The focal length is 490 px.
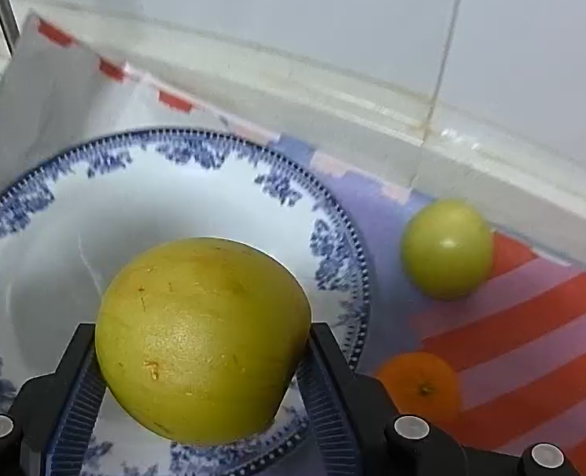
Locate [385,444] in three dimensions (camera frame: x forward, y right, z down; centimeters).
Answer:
(7.5, 1.7, 3.4)

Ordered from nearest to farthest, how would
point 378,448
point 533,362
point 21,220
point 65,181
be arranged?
point 378,448 → point 533,362 → point 21,220 → point 65,181

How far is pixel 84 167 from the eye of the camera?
271 mm

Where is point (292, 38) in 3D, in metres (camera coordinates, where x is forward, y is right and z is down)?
(0.260, 0.002, -0.112)

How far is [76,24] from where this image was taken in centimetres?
31.7

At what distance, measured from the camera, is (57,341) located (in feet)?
0.68

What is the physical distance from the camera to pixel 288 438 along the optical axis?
183 mm

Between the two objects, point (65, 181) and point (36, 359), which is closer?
point (36, 359)

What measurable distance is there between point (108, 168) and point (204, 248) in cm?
19.8

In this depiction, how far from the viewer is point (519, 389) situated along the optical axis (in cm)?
21.4

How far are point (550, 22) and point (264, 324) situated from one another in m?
0.19

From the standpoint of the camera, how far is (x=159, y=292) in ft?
0.31

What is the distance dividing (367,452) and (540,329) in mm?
204

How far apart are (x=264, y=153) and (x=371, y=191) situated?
0.219 feet

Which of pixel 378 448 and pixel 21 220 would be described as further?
pixel 21 220

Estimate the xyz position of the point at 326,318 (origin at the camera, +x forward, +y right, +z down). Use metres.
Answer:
(0.223, 0.016, 0.037)

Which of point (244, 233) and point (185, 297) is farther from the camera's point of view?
point (244, 233)

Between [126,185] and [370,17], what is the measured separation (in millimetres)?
167

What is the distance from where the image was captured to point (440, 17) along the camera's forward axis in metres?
0.21

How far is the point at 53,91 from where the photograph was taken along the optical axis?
254 mm

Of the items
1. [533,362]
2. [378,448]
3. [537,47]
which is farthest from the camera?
[533,362]

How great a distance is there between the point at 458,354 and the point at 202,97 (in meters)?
0.22

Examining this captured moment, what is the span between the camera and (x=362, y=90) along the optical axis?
0.26m
